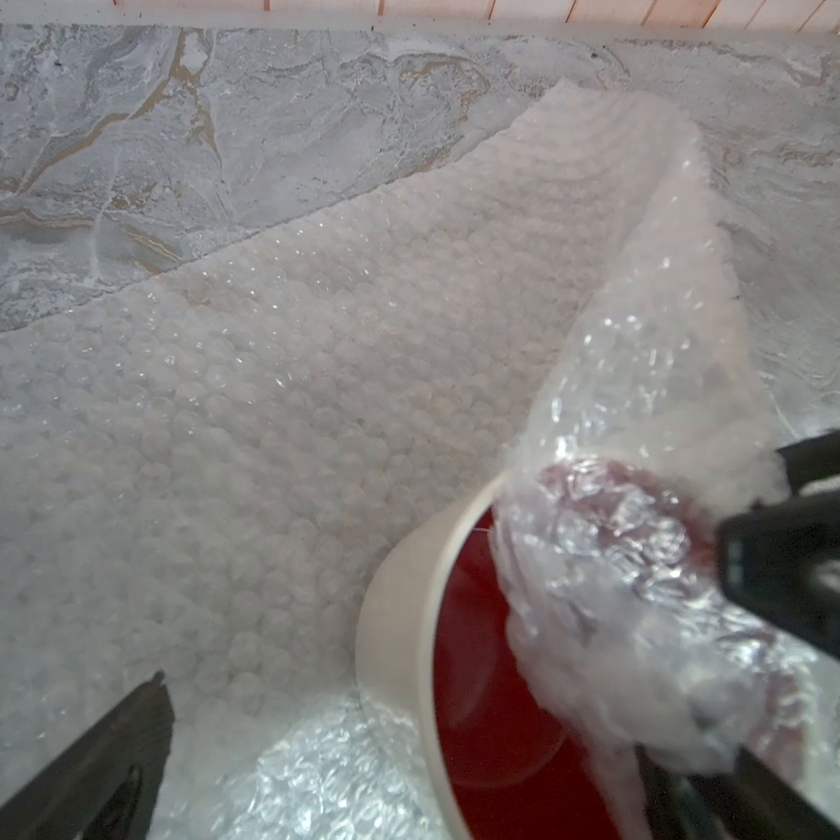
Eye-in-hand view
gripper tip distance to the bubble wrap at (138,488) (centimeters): 10.8
